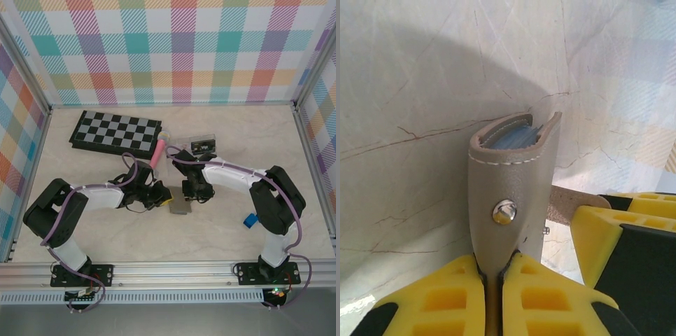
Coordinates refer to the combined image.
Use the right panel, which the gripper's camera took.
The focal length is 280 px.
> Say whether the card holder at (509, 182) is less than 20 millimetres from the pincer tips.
no
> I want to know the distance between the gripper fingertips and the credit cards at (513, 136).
5.0 centimetres
